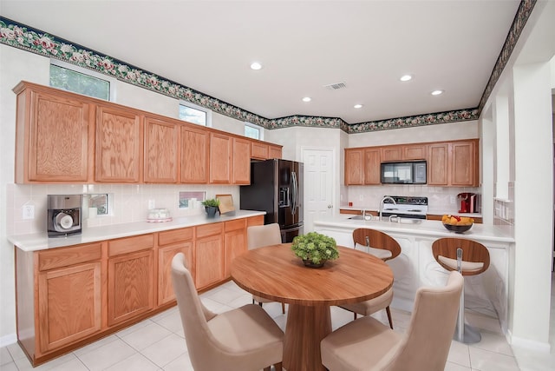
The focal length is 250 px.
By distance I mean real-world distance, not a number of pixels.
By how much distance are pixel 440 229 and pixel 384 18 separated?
207 centimetres

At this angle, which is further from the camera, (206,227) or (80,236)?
(206,227)

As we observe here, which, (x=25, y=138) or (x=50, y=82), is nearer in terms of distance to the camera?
(x=25, y=138)

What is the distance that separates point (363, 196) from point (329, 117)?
185cm

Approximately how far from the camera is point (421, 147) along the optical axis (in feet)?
15.1

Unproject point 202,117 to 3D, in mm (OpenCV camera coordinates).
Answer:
(-1176, -1060, 3939)

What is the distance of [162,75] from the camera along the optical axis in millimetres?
3162

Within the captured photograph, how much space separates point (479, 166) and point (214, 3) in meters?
4.54

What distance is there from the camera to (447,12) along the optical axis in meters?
1.99

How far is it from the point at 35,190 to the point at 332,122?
451cm

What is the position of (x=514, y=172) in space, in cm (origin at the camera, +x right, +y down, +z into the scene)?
(197, -11, 209)

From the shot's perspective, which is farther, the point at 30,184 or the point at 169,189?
the point at 169,189

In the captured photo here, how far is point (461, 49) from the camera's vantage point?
2529 millimetres

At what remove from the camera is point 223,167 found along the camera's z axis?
12.1 ft

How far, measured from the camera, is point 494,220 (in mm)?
3021

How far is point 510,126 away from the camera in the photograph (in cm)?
224

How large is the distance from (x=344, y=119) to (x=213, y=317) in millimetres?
4574

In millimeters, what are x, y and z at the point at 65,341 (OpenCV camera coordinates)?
(-1658, 1221, 1965)

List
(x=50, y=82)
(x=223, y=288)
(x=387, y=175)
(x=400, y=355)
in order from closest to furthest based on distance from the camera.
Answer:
(x=400, y=355) < (x=50, y=82) < (x=223, y=288) < (x=387, y=175)

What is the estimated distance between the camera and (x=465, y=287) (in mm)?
2609

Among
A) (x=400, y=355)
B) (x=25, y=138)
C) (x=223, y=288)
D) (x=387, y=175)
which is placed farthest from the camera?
(x=387, y=175)

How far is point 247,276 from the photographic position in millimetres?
1523

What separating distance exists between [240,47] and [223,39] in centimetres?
20
